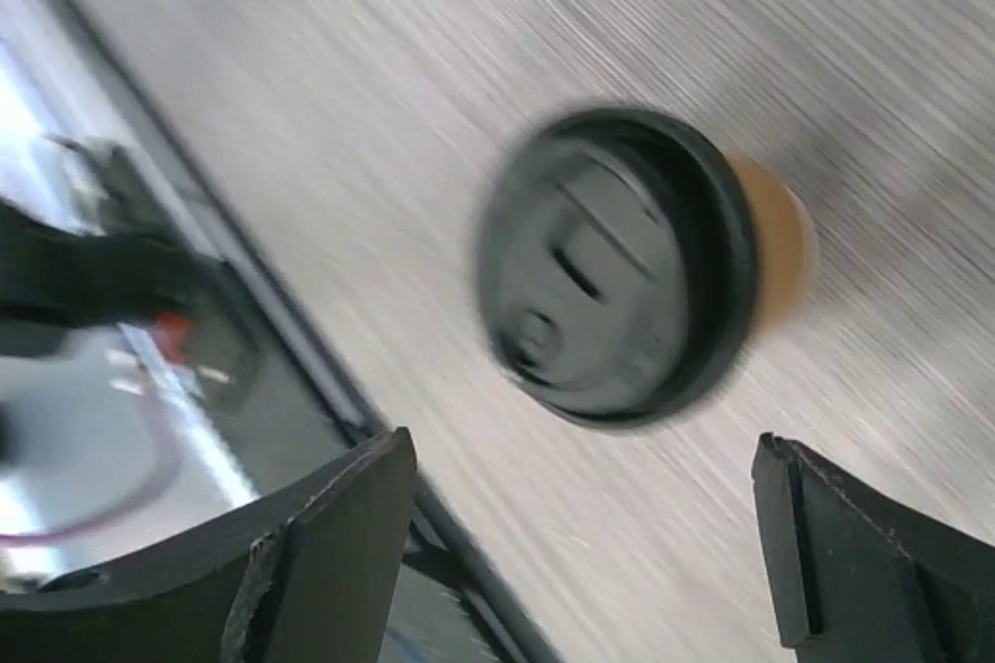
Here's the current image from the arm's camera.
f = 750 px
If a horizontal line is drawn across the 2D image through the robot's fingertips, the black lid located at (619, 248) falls above it.
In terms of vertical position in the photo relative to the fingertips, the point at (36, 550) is further down.
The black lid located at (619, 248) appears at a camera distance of 0.185 m.
